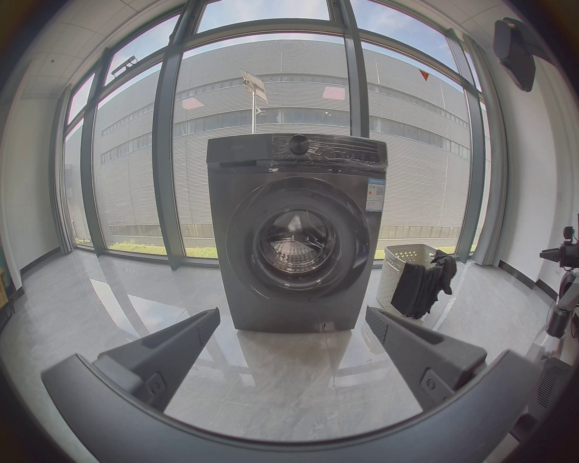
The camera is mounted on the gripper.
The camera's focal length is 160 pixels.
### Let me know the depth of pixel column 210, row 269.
~124.0 cm

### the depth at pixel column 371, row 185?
~46.1 cm

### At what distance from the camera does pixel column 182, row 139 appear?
~99.5 cm

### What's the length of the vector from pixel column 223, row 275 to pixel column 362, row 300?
~58.6 cm

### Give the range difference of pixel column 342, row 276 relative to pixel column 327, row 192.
~9.6 cm

